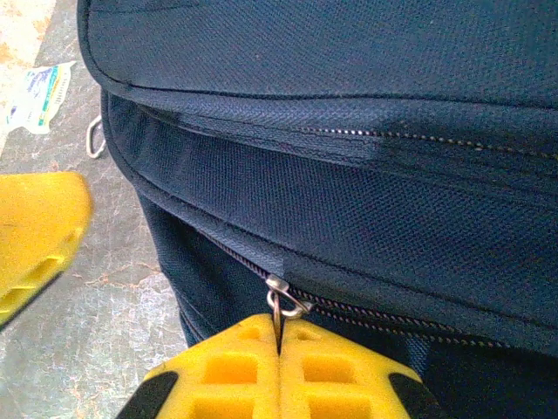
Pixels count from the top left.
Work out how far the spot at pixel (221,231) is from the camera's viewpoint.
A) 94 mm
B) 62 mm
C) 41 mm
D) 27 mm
A) 94 mm
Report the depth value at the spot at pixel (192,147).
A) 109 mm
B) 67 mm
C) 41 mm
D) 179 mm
A) 109 mm
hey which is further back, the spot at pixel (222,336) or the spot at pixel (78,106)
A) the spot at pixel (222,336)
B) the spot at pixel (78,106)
B) the spot at pixel (78,106)
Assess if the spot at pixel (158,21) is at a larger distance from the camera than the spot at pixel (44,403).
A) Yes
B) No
B) No
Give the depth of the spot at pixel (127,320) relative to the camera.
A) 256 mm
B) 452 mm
A) 256 mm
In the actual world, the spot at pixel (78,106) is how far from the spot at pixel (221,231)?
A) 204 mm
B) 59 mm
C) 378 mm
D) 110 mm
C) 378 mm
